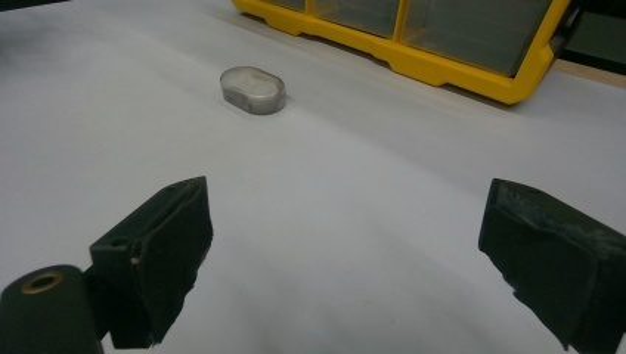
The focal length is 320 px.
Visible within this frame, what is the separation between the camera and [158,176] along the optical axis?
0.221 meters

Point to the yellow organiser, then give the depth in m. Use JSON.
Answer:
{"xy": [436, 37], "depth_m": 0.305}

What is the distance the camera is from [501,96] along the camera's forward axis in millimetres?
283

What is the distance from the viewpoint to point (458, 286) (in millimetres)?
168

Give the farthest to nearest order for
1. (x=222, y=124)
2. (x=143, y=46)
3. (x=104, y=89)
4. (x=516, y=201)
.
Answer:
(x=143, y=46) → (x=104, y=89) → (x=222, y=124) → (x=516, y=201)

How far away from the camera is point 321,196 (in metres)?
0.211

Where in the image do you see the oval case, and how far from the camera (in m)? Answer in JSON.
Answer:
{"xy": [253, 89], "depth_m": 0.273}

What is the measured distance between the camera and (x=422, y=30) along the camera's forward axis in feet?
1.014

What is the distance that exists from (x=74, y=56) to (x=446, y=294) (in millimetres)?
429

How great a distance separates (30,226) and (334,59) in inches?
11.96

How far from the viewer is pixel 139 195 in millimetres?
207

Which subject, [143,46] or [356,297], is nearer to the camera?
[356,297]

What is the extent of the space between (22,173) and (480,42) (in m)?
0.372

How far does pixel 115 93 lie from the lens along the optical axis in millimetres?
298

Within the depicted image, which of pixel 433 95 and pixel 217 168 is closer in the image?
pixel 217 168

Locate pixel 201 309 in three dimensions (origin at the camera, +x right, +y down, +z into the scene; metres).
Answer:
(-0.054, 0.065, 0.156)

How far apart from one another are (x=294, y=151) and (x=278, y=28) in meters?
0.246

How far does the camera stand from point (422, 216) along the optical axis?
0.201 meters

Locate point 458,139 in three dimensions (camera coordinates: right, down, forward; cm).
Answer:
(11.9, -3.0, 26.0)
